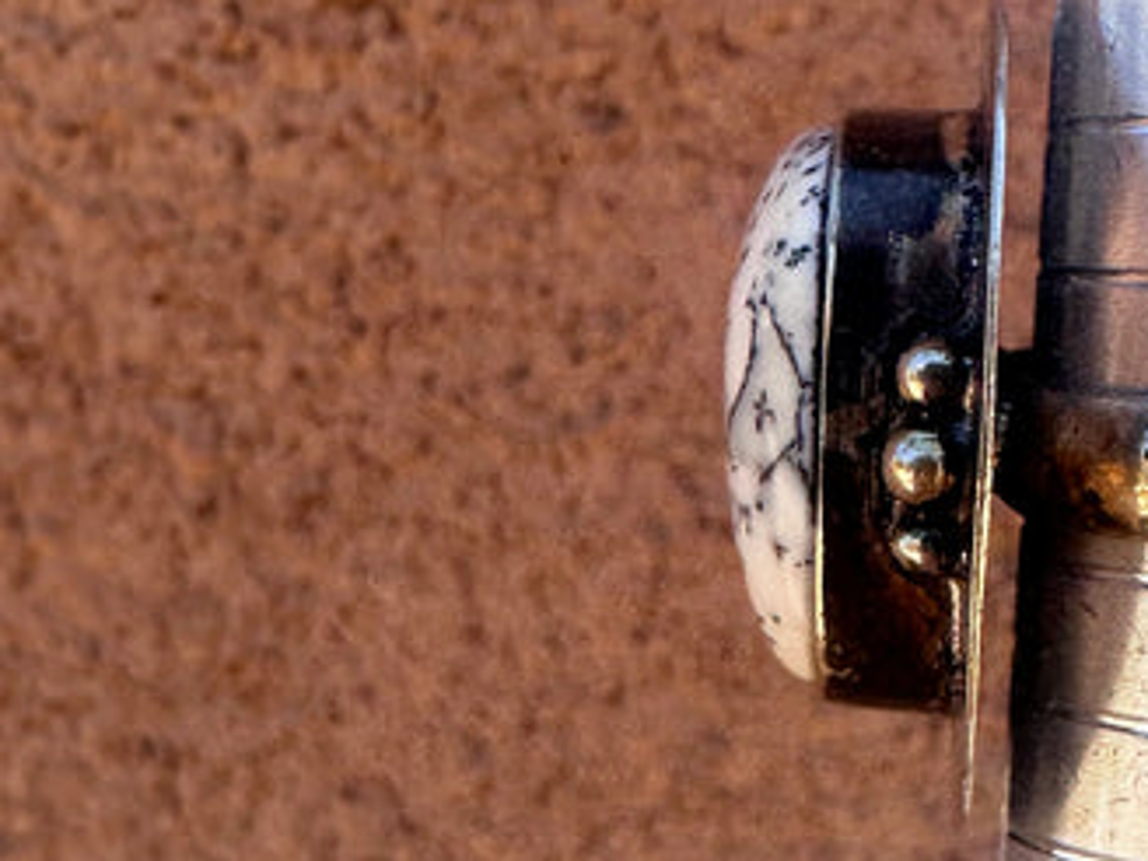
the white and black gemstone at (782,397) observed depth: 12.0 cm
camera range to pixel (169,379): 15.5 cm
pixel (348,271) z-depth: 15.4 cm
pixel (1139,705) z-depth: 12.8 cm
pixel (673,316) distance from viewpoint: 15.4 cm
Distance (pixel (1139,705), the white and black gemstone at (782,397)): 2.0 cm
